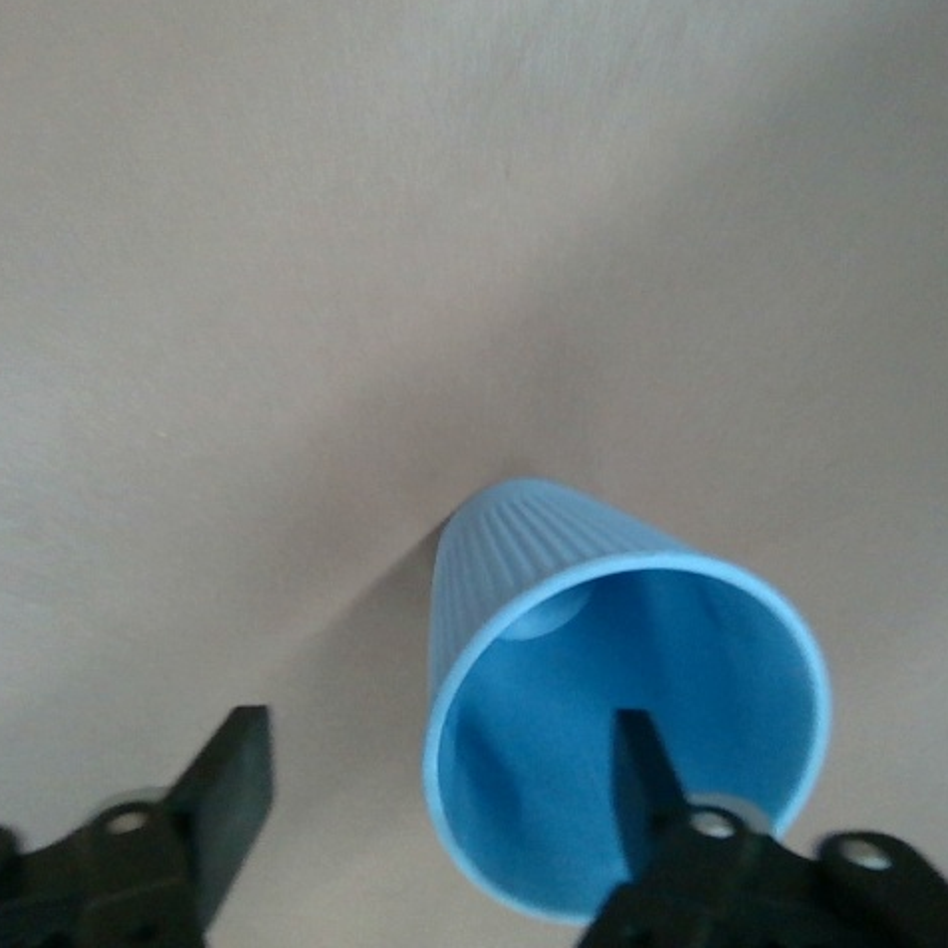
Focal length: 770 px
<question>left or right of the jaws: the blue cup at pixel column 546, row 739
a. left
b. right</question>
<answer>b</answer>
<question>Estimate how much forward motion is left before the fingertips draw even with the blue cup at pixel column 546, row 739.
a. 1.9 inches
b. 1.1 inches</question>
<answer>a</answer>
